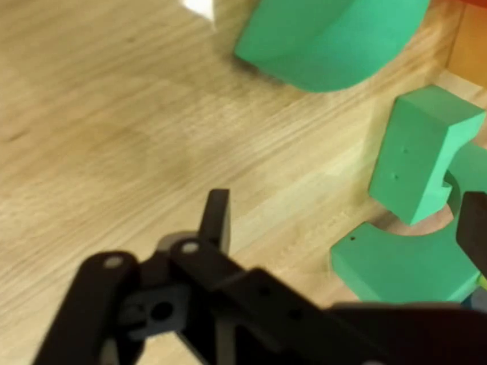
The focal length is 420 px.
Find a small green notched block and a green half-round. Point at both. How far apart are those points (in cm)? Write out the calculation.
Small green notched block: at (416, 154), depth ≈ 24.5 cm
Green half-round: at (343, 16), depth ≈ 13.0 cm
Gap across the image ≈ 7.6 cm
Depth gap = 24.5 − 13.0 = 11.5 cm
Distance = √(gap across the image² + depth gap²) = √(7.6² + 11.5²) = 13.8 cm
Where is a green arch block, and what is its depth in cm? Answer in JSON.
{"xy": [404, 267], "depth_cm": 27.7}
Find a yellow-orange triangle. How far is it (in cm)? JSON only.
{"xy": [484, 51], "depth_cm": 23.3}
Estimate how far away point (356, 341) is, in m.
0.073
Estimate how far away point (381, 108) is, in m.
0.241
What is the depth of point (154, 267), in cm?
11.3
